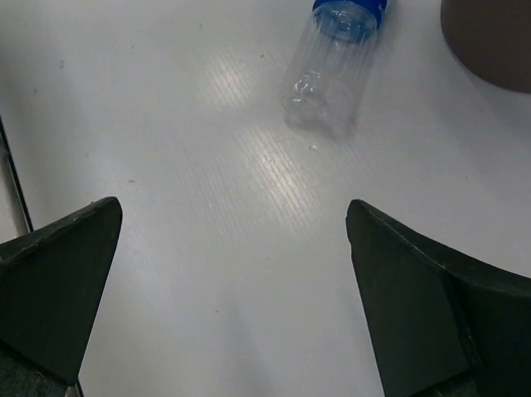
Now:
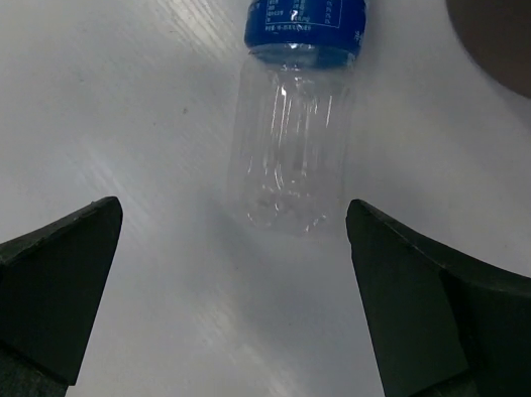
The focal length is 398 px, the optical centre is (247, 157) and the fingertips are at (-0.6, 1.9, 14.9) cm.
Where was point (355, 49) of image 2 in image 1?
[379, 18]
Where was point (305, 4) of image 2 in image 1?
out of view
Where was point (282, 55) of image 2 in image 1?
[334, 7]
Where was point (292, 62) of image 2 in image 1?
[340, 10]
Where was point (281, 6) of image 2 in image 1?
out of view
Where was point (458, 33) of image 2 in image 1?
[448, 43]
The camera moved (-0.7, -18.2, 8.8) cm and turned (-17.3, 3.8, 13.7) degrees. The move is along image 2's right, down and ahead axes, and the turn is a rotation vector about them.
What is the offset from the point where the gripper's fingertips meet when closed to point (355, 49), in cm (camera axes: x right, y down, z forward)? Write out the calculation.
In image 1: (379, 18)
Lens distortion: small
With the camera's turn undone = (379, 18) rotated by (17.3, -3.8, -13.7) degrees = (314, -164)
Shift in y = -164 - 49 = -213 px
Pixels from centre = -164 - 157 = -321 px
Depth = (focal length · move down - pixels from centre · move ahead) / shift = (398 · (-18.2) - (-321) · 8.8) / (-213) = (-7243.6 - (-2824.8)) / (-213) = -4418.8 / (-213) = 20.7 cm
Right of the camera = (x - centre x) · depth / focal length = (355 - 247) · 20.7 / 398 = 5.6 cm
Down from the camera = (y - centre y) · depth / focal length = (49 - 157) · 20.7 / 398 = -5.6 cm
Offset = (right, down, depth) - fingertips = (5.6, -5.6, 20.7) - (-0.6, 1.9, 14.9) = (6.2, -7.5, 5.8) cm
Would the fingertips close on that exact spot? no
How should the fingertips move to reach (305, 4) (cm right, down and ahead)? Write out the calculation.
In image 1: out of view, so can't triangulate
Depth ≈ 18.7 cm
Right of the camera = (x - centre x) · depth / focal length = (305 - 247) · 18.7 / 398 = 2.7 cm
Down from the camera = (y - centre y) · depth / focal length = (4 - 157) · 18.7 / 398 = -7.2 cm
Offset = (right, down, depth) - fingertips = (2.7, -7.2, 18.7) - (-0.6, 1.9, 14.9) = (3.3, -9.1, 3.8) cm
Would the fingertips close on that exact spot? no
